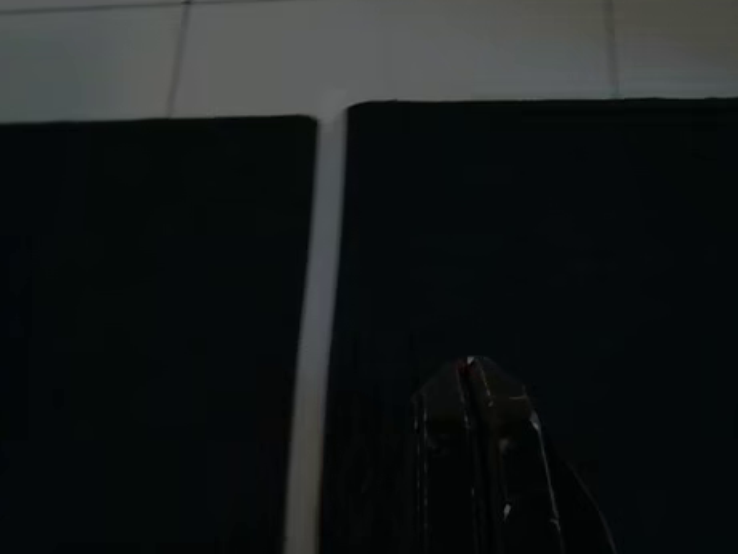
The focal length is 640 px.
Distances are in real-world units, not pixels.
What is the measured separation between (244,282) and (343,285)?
0.06 m

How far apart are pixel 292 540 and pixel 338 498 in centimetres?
3.1

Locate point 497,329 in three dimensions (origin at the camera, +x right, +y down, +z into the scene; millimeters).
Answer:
(72, 29, 354)

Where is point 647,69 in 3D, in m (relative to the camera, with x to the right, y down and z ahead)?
(0.195, -0.146, 0.440)

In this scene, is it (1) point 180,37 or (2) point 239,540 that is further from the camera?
(1) point 180,37

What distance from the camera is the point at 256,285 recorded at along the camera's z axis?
392 mm

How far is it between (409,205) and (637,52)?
0.687ft

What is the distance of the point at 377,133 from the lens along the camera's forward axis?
434mm

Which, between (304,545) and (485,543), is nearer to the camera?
(485,543)

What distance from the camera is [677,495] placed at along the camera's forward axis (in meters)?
0.30

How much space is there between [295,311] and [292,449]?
8.0 cm

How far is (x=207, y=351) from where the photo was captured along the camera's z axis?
379 mm

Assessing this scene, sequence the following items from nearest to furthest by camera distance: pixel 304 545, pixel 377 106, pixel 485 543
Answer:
1. pixel 485 543
2. pixel 304 545
3. pixel 377 106

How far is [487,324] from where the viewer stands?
356 millimetres

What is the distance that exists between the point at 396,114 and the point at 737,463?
0.30 m

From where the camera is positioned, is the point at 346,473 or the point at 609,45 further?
the point at 609,45

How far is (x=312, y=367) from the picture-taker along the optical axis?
1.194 ft

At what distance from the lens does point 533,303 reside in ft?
1.17

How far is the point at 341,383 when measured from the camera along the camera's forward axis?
35.7 centimetres

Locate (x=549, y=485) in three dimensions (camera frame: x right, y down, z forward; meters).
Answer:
(0.021, 0.025, 0.073)

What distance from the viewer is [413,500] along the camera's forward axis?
0.07m

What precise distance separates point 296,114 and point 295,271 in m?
0.13

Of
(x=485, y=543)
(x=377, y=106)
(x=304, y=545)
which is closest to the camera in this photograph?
(x=485, y=543)
